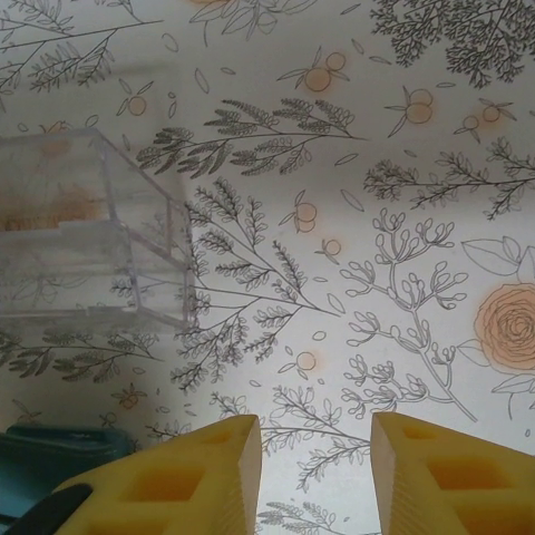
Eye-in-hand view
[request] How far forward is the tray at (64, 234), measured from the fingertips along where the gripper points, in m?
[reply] 0.139 metres
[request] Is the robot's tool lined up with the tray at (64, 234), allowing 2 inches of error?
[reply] no
